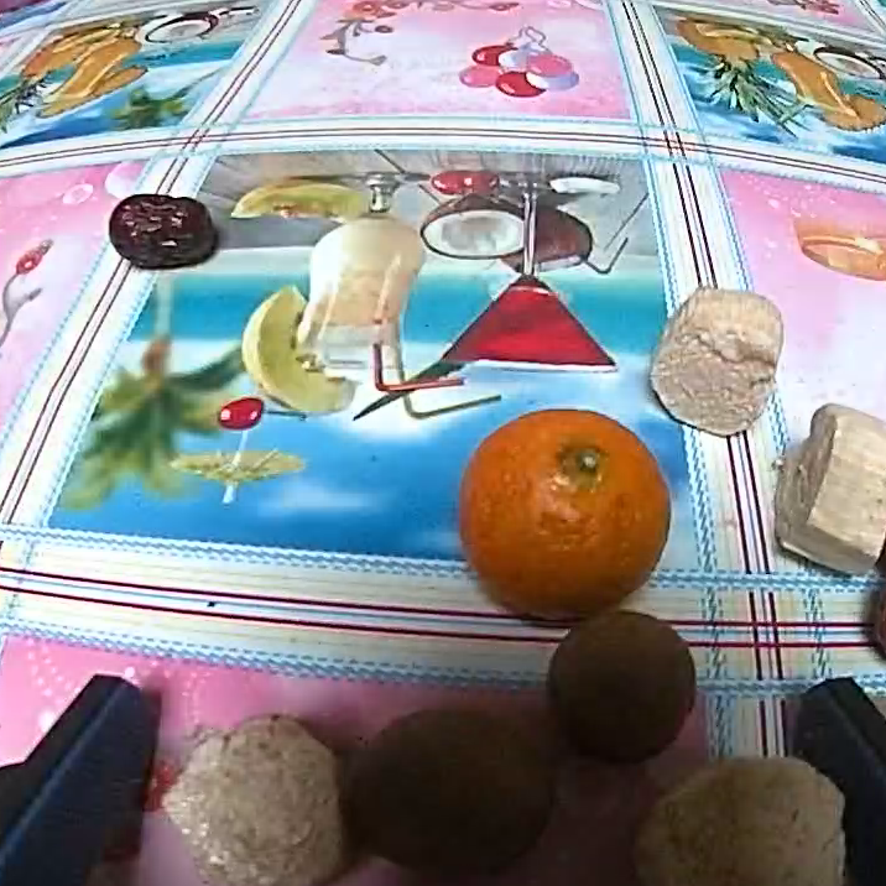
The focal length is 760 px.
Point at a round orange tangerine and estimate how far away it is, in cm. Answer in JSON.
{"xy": [562, 510], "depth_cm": 10.5}
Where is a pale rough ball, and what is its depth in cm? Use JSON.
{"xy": [256, 806], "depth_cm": 8.7}
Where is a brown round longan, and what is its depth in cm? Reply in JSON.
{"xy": [619, 684], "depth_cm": 9.8}
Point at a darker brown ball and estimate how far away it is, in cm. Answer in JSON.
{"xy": [452, 806], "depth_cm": 8.9}
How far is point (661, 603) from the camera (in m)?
0.12
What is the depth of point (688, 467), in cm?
13.9
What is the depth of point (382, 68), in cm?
23.5
